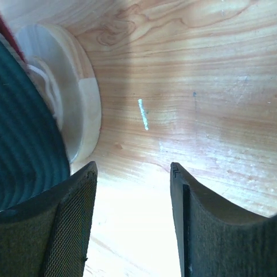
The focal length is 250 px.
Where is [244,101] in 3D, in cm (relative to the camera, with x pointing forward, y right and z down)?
(14.7, 6.4, -2.2)

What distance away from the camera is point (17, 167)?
17.2cm

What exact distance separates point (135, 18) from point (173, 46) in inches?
1.61

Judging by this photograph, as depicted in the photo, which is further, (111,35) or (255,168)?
(111,35)

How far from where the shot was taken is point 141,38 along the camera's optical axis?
186 mm

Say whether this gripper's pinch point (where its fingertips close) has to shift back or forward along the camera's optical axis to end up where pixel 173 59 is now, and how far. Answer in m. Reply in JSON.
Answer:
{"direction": "forward", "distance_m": 0.023}

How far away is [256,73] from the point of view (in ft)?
0.455

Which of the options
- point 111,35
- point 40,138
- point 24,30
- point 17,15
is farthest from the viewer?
point 17,15

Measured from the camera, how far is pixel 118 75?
0.693 ft

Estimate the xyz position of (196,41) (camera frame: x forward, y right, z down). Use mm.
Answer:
(157, 37, -62)

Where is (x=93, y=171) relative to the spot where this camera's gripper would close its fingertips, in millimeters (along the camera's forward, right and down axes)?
(-16, -22, -1)

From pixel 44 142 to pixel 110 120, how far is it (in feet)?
0.237

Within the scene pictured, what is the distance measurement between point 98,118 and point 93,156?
5.0 centimetres

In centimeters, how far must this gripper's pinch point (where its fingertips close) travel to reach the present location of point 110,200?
13.3

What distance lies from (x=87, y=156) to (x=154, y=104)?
115mm

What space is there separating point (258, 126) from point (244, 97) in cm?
1.9

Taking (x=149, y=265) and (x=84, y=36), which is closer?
(x=84, y=36)

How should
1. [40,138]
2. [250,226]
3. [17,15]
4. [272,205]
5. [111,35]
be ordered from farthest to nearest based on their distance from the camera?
[17,15], [111,35], [40,138], [272,205], [250,226]

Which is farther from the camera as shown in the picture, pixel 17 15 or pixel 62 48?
pixel 17 15

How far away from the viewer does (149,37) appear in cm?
18.1

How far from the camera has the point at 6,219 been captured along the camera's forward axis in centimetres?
6.5

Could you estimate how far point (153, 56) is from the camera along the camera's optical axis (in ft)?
0.599

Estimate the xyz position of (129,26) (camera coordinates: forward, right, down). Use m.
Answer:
(0.190, -0.007, -0.086)

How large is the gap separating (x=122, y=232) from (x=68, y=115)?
13.8 centimetres

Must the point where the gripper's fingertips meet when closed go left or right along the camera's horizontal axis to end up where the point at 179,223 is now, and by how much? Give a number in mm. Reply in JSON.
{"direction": "right", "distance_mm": 20}

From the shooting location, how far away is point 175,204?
12.1cm

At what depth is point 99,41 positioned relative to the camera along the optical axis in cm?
21.7
